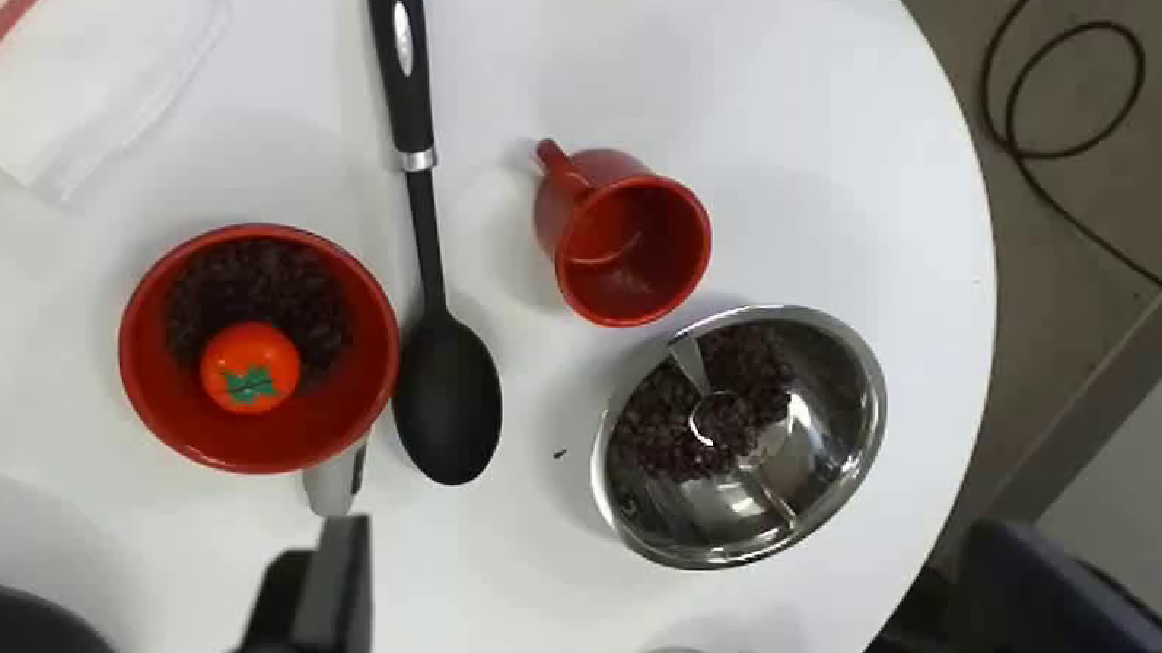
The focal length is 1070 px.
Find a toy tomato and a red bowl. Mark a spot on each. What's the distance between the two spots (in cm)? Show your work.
Toy tomato: at (251, 368), depth ~ 64.7 cm
Red bowl: at (263, 424), depth ~ 67.4 cm
Offset across the image ~ 3.4 cm
Depth offset = 67.4 - 64.7 = 2.7 cm
Total distance = sqrt(offset across the image**2 + depth offset**2) = sqrt(3.4**2 + 2.7**2) = 4.3 cm
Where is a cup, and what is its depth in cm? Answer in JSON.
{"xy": [610, 235], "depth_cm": 65.2}
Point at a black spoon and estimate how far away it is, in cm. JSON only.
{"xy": [448, 398], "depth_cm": 69.3}
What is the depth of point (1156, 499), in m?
1.690
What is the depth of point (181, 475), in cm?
72.6
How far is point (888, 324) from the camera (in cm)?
75.0
